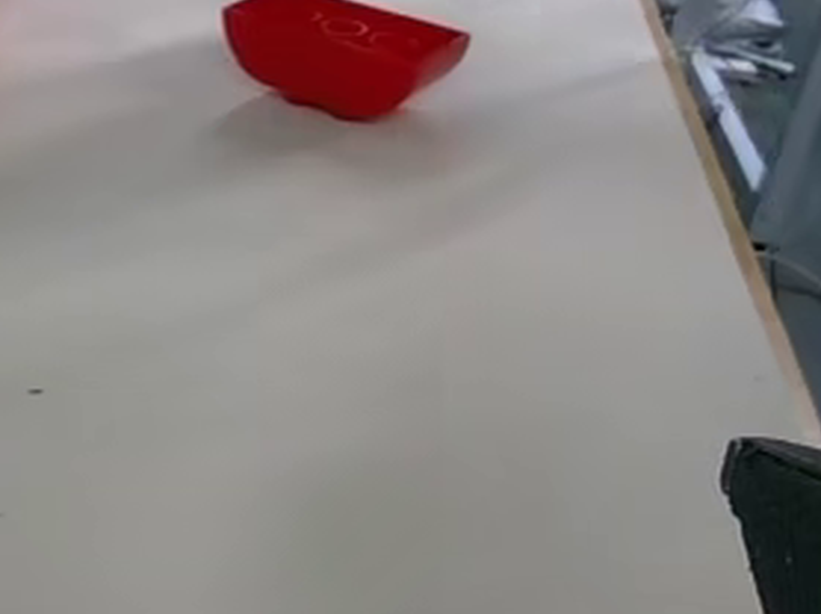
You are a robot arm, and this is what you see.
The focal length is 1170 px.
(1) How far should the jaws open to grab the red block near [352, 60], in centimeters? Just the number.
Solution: 3.2
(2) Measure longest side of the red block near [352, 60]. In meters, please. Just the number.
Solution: 0.062
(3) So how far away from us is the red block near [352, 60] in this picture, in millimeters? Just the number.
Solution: 316
